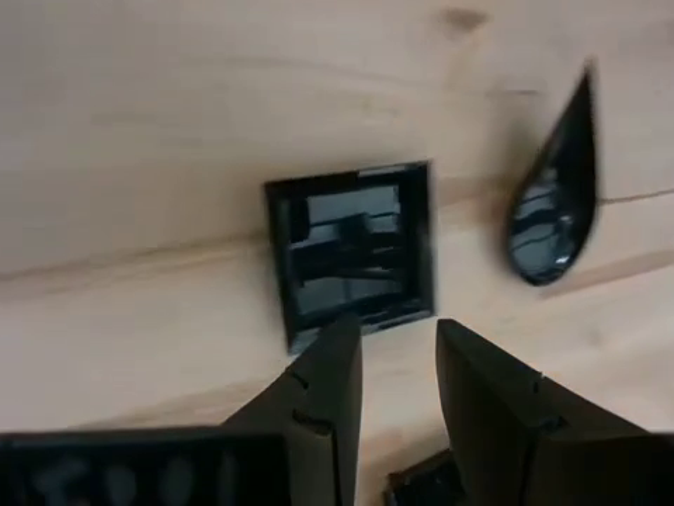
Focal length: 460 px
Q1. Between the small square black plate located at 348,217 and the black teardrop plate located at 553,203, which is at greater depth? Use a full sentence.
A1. Of the small square black plate located at 348,217 and the black teardrop plate located at 553,203, the more distant from the viewpoint is the black teardrop plate.

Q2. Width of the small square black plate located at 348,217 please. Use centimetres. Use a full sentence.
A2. The breadth of the small square black plate located at 348,217 is about 6 cm.

